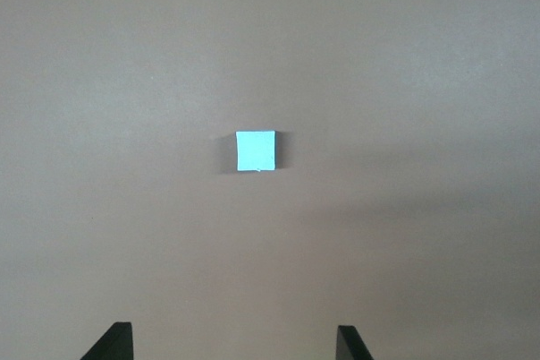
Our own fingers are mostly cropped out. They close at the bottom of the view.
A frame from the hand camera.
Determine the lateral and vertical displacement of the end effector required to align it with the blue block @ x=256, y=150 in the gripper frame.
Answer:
right 0.9 centimetres, then up 12.7 centimetres
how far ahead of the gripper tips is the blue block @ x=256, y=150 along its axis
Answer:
38.3 centimetres
